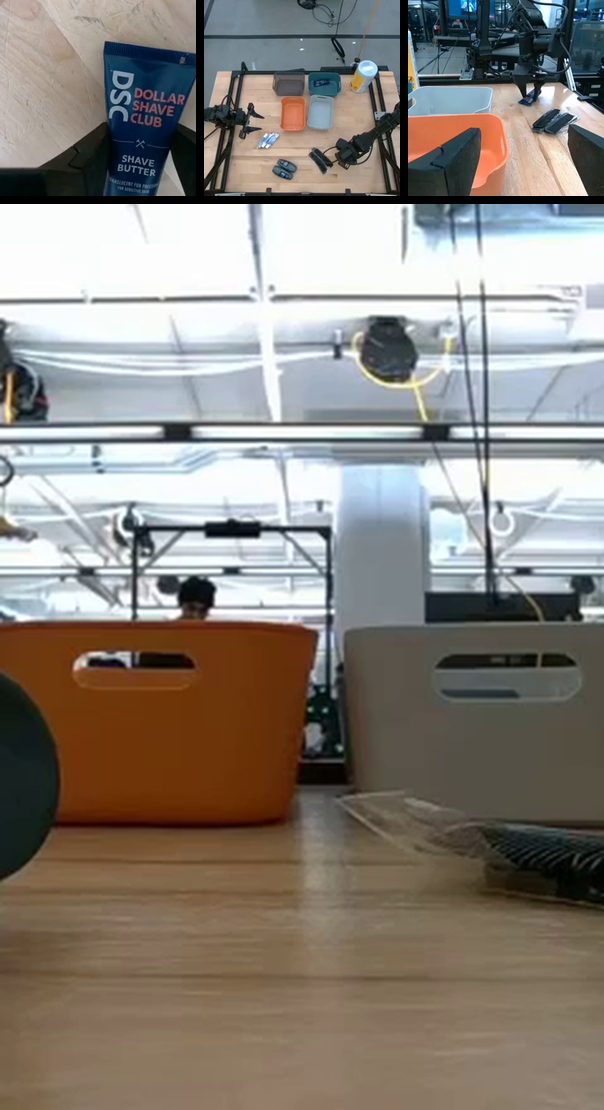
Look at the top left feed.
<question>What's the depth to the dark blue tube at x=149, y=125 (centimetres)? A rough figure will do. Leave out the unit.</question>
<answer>9</answer>
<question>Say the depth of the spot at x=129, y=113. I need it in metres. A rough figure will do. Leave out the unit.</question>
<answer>0.09</answer>
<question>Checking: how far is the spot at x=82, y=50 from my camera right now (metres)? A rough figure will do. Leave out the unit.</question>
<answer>0.11</answer>
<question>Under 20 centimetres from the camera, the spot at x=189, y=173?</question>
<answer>yes</answer>
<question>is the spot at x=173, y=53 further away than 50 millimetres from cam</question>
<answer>yes</answer>
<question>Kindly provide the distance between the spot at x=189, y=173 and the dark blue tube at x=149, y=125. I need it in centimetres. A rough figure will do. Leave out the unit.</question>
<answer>3</answer>
